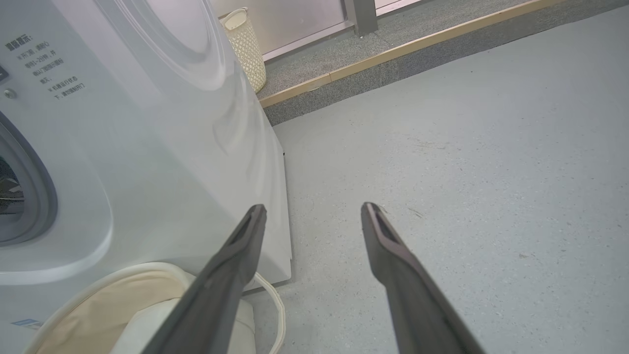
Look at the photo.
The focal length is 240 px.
<question>distance from the point at <146, 290> to the cream woven bin at <245, 48>? Answer skip if you can't see it.</question>
<answer>Around 0.727 m.</answer>
<question>Measure how far the point at <222, 180> and the point at <323, 105> are from each other.</question>
<answer>Around 0.671 m.</answer>
<question>Point to a washing machine, then give the depth in m. Answer skip if you can't see it.</question>
<answer><171, 171>, 0.253 m</answer>
